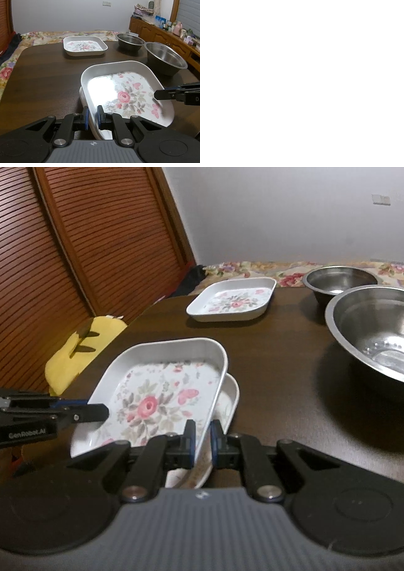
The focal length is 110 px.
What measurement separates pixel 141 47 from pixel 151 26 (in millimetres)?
1477

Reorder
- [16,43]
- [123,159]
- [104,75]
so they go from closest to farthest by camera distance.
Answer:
[123,159], [104,75], [16,43]

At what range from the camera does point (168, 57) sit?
0.366 metres

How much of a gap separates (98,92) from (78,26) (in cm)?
204.3

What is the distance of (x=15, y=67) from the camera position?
25.7 centimetres

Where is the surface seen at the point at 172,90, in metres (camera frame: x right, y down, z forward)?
(0.131, 0.016, 0.172)

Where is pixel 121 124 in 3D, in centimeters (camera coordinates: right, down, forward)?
(1.6, 3.2, 7.8)

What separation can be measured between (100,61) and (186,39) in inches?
57.39

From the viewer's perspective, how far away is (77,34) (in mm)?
1254

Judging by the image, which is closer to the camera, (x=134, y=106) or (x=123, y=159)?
(x=123, y=159)

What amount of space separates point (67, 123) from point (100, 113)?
42mm

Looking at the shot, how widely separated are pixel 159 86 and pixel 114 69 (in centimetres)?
9.5

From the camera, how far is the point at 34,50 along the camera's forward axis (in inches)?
13.43

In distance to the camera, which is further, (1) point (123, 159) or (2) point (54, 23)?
(2) point (54, 23)

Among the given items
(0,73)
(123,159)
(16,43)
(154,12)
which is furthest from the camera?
(154,12)

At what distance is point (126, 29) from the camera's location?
2.198 m

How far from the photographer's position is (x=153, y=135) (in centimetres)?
6.0

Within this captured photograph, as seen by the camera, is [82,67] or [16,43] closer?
[82,67]

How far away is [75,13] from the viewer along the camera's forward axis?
67.72 inches

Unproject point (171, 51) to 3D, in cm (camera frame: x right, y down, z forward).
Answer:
(27.6, -11.3, 35.6)

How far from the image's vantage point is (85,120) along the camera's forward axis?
0.101 meters

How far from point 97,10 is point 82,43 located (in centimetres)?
181.5

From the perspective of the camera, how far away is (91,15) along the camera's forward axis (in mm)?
1828
